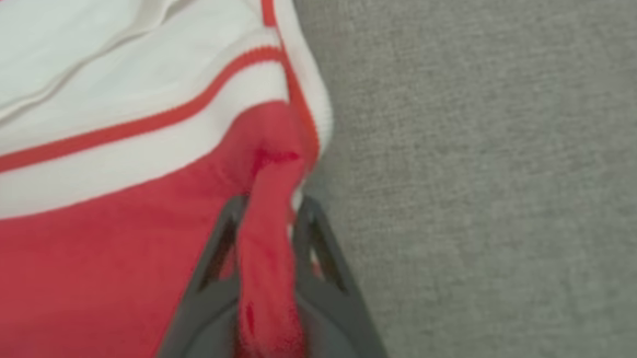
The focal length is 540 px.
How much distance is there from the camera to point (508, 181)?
5.30 inches

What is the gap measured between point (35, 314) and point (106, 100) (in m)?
0.05

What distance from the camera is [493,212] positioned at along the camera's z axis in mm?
133

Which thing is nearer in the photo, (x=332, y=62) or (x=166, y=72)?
(x=166, y=72)

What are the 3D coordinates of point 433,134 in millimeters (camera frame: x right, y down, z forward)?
(29, -12, 140)

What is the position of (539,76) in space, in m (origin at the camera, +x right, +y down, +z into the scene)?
(0.056, -0.026, 0.142)

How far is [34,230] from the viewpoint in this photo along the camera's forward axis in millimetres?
123

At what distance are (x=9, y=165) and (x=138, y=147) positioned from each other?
32mm

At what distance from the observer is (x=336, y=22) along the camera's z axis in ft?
0.50

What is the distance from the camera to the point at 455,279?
0.13 metres

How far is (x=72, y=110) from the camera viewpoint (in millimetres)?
122

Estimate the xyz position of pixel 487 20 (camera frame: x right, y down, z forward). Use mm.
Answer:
(45, -43, 149)

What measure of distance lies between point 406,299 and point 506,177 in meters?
0.04

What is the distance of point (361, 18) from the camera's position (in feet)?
0.50

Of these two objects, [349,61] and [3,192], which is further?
[349,61]

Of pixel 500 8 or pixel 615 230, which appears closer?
pixel 615 230

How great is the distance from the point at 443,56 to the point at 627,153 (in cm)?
5.1

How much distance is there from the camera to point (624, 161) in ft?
0.44

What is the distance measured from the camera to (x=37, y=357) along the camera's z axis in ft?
0.40

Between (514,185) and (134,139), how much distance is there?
9.1 centimetres

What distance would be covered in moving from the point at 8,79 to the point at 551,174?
0.13 m
